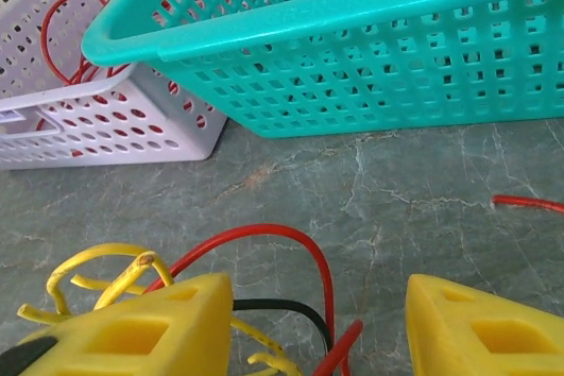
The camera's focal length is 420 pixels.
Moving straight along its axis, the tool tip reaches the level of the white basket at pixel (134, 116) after 0.147 meters.
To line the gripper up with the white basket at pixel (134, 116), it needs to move 0.105 meters to the left.
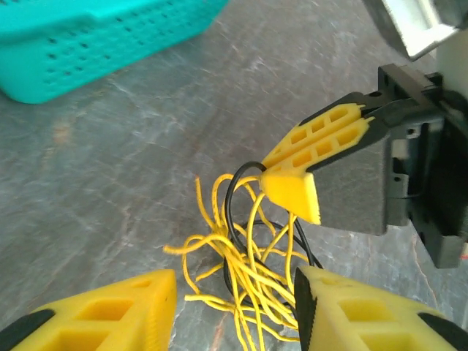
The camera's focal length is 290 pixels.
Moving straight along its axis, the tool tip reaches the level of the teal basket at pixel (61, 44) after 0.099 meters.
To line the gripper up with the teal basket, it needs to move 0.094 meters to the left.
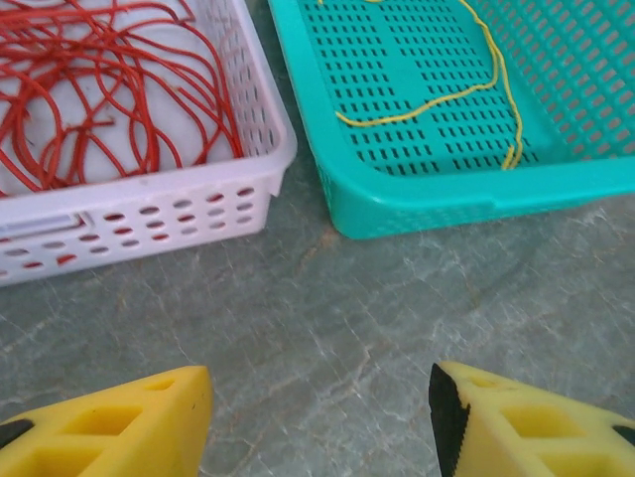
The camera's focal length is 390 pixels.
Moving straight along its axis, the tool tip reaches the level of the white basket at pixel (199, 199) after 0.099 meters.
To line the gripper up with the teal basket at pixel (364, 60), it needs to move 0.037 meters to the right.
